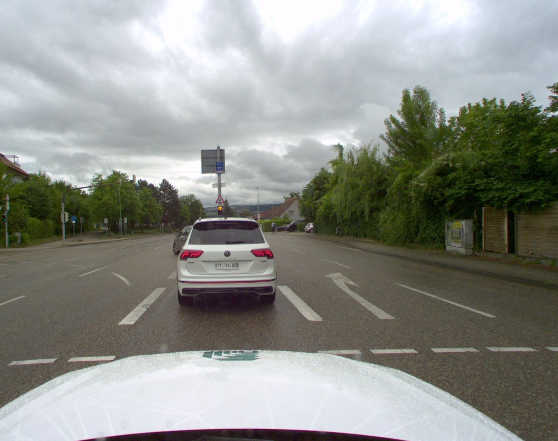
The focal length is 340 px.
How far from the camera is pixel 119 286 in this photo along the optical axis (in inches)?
324

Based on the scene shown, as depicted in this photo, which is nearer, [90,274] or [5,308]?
[5,308]

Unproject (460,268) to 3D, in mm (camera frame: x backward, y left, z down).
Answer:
(-12202, -5727, 1519)

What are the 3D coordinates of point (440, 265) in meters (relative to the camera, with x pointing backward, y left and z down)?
(-12.96, -5.43, 1.56)

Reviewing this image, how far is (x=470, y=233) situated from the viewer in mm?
14780

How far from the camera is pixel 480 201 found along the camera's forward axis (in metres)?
13.9

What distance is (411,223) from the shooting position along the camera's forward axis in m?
18.2

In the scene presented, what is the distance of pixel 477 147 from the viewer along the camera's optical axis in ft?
56.7

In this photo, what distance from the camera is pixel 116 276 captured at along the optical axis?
32.1 ft

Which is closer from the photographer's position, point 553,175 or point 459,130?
point 553,175

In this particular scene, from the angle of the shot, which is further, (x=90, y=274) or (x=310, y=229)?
(x=310, y=229)

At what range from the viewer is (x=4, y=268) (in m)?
12.9

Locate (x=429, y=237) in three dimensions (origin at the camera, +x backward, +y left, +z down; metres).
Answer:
(-17.34, -6.82, 0.81)

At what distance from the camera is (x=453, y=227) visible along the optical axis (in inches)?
607

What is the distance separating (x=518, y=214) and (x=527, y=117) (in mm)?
3151

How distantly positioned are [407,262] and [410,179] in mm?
5609

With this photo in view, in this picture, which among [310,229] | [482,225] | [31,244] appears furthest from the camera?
[310,229]

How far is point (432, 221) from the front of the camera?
16965 mm

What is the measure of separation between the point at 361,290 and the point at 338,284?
0.83m

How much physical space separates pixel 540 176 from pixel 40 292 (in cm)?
1669

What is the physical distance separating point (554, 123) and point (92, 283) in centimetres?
1439

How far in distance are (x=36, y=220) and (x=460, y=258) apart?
38.0 metres

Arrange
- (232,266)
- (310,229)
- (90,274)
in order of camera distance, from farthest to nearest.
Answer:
1. (310,229)
2. (90,274)
3. (232,266)
